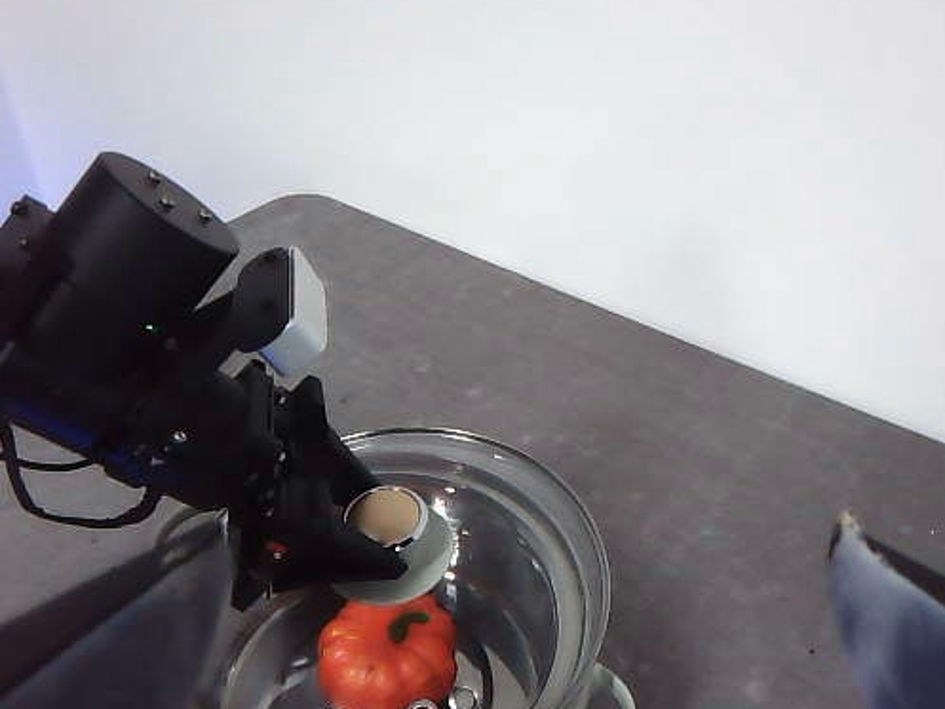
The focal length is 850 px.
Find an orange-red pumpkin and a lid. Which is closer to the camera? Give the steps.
Orange-red pumpkin: pixel (386, 664), depth ≈ 48.4 cm
Lid: pixel (527, 582), depth ≈ 54.9 cm
Depths: 48.4 < 54.9
Answer: orange-red pumpkin
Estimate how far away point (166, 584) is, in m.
0.105
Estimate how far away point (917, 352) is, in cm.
77.4
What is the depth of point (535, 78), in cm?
84.5
